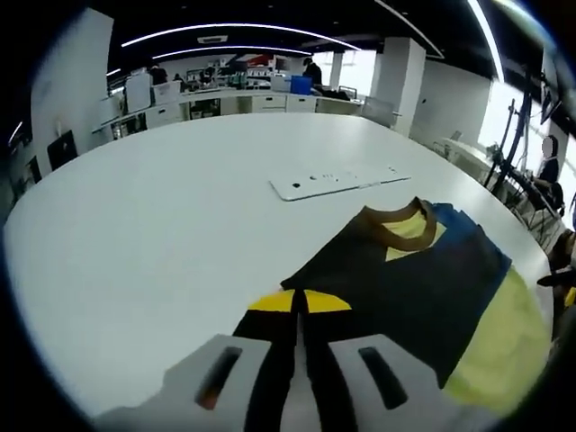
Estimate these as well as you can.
Prompt: Can you tell me whether the point at x=349, y=57 or the garment at x=423, y=289 is closer to the camera? Reply in plain English.
Response: When the point at x=349, y=57 and the garment at x=423, y=289 are compared by distance to the camera, the closer is the garment at x=423, y=289.

Prompt: Hey, which is nearer the camera, the point at x=363, y=112 or the point at x=295, y=159? Reply in plain English.
Response: The point at x=363, y=112 and the point at x=295, y=159 differ in depth, and the closer of them is the point at x=295, y=159.

Prompt: Range to the point at x=403, y=312 (cm)? Reply in plain English.
Response: Seen from the camera, the point at x=403, y=312 lies at a depth of 12.1 centimeters.

